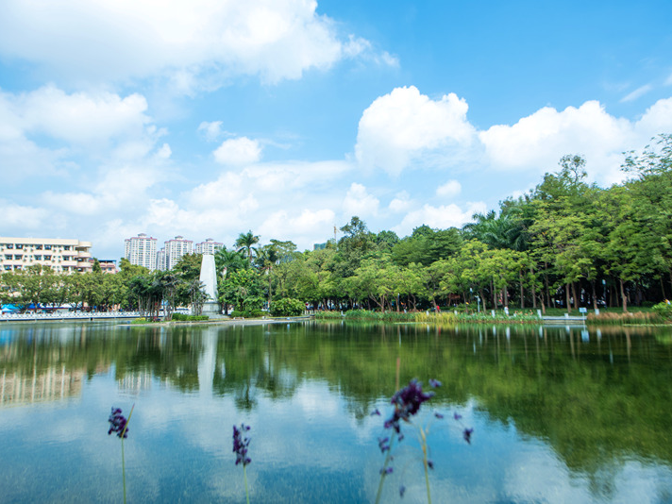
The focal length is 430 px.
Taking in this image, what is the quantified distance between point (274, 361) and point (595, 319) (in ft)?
71.3

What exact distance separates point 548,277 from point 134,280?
1643 inches

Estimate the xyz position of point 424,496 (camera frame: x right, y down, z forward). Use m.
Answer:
(0.89, 2.47, 4.34)

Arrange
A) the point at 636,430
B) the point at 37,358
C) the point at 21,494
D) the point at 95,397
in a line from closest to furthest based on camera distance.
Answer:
the point at 21,494 → the point at 636,430 → the point at 95,397 → the point at 37,358

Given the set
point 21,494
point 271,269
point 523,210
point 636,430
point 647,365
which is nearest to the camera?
point 21,494

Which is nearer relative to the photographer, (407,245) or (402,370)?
(402,370)

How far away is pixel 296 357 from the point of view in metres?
14.3

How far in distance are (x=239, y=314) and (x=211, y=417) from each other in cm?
3913

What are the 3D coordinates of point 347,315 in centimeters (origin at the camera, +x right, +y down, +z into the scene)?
(122, 646, 4370)

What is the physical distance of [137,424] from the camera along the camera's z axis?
694cm

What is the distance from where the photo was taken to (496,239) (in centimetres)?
4169

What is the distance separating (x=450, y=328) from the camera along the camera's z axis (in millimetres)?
27138

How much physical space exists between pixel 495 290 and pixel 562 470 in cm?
3517

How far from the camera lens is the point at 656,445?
5270mm

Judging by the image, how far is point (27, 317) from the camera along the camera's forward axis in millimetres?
56462

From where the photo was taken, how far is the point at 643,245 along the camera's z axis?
2885cm

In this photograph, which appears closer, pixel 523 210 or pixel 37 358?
pixel 37 358

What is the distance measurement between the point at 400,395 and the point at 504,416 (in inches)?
206

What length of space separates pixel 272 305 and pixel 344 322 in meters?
11.2

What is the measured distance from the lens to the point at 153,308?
4619 cm

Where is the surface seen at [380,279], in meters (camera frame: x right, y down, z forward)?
(4.26, 2.65, 40.76)

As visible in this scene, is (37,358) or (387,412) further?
(37,358)

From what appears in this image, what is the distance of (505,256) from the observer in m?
35.8
